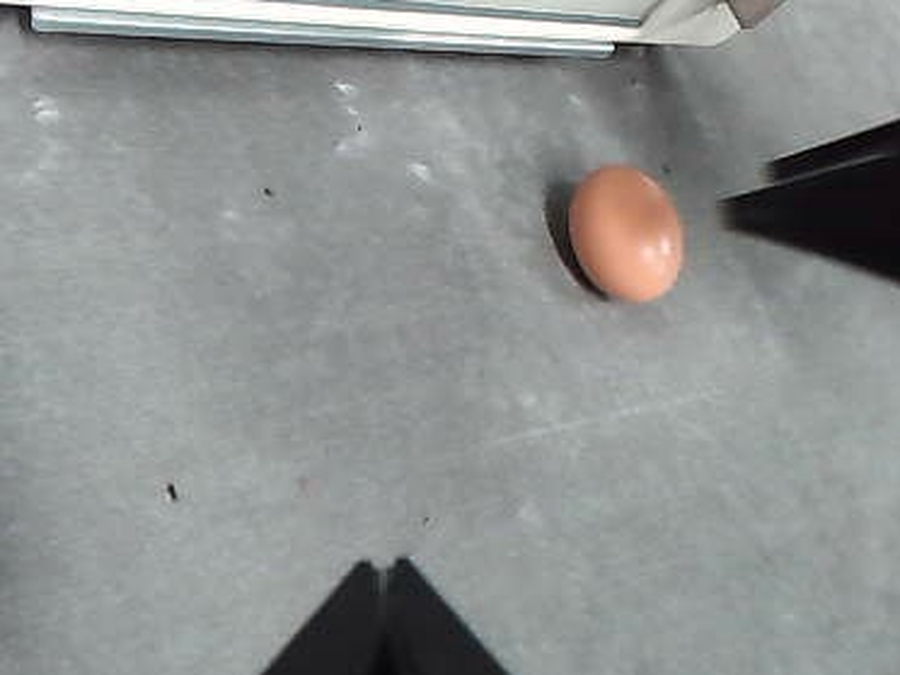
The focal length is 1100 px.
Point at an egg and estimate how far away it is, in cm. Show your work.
Position in the image: (622, 221)
Endpoints: (626, 168), (626, 298)
Span in pixels = 298 - 168 = 130 px
True span: about 5.6 cm
Distance from the camera = focal length * true span / span in pixels = 1100 * 5.6 / 130 = 47.4 cm
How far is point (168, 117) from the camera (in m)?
0.39
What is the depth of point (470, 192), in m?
0.45
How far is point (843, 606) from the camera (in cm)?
44.6
